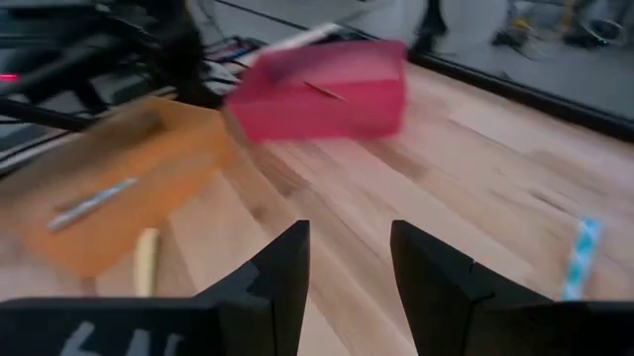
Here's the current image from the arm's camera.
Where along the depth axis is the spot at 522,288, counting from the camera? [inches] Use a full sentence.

In camera coordinates, the spot at 522,288 has a depth of 2.4 inches.

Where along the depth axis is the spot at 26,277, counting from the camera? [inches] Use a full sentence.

In camera coordinates, the spot at 26,277 has a depth of 14.1 inches.

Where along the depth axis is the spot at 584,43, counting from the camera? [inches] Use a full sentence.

In camera coordinates, the spot at 584,43 has a depth of 82.1 inches.

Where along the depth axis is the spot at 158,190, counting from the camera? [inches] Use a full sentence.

In camera coordinates, the spot at 158,190 has a depth of 15.0 inches.

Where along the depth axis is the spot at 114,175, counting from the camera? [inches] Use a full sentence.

In camera coordinates, the spot at 114,175 has a depth of 18.6 inches.

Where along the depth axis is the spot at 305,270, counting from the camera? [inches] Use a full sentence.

In camera coordinates, the spot at 305,270 has a depth of 3.6 inches.

